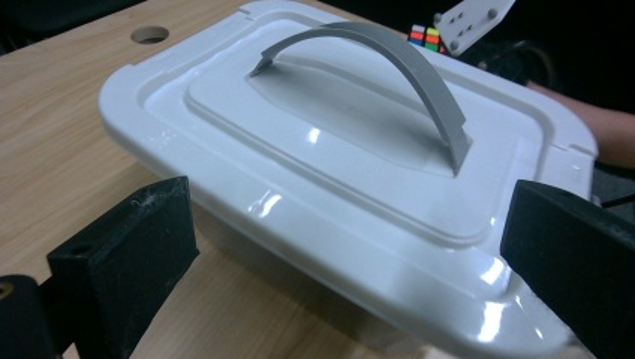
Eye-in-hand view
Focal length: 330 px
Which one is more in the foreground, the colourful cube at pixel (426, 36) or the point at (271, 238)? The point at (271, 238) is closest.
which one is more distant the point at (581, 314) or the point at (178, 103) the point at (178, 103)
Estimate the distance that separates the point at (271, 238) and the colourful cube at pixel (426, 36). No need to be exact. Around 349 mm, point to point.
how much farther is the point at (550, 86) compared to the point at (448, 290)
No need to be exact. Close to 183 mm.
